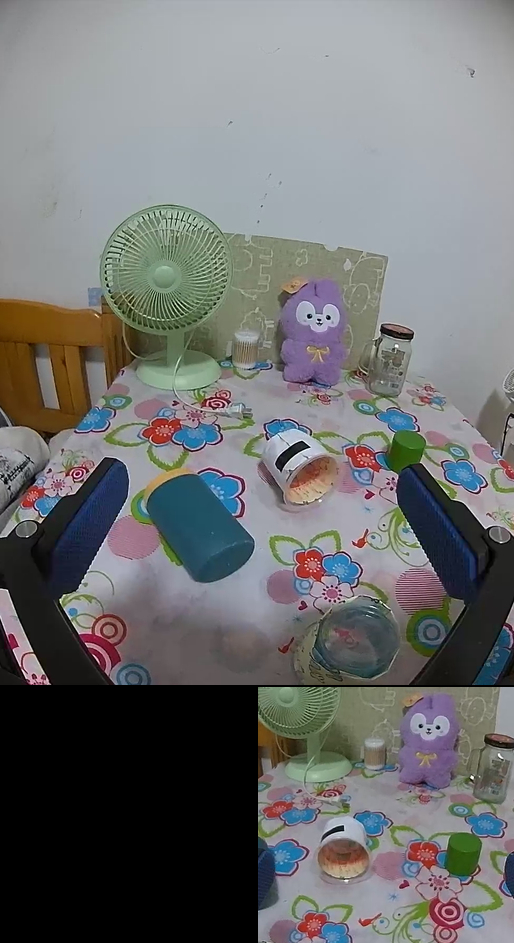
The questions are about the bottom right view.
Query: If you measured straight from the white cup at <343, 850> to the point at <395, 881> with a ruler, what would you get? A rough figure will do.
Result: 4 inches
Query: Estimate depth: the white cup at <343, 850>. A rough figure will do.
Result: 17 inches
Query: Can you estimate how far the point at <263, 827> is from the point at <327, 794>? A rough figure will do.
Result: 7 inches
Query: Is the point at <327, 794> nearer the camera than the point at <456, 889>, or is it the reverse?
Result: The point at <456, 889>
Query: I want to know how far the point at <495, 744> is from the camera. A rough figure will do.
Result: 21 inches
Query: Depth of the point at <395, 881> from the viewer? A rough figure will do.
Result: 15 inches
